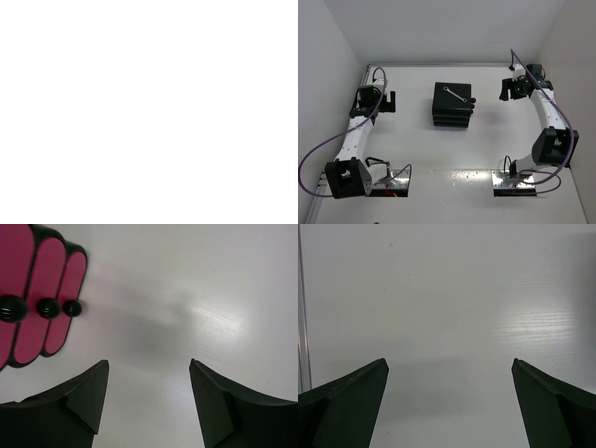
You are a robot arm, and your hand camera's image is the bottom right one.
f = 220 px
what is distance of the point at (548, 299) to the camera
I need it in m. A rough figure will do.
0.29 m

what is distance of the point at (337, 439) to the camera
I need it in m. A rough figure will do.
0.09 m

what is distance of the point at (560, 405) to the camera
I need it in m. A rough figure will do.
0.08 m

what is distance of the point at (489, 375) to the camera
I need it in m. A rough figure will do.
0.30 m

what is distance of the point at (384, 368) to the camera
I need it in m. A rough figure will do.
0.15 m

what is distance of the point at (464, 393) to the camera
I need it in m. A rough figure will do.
0.30 m

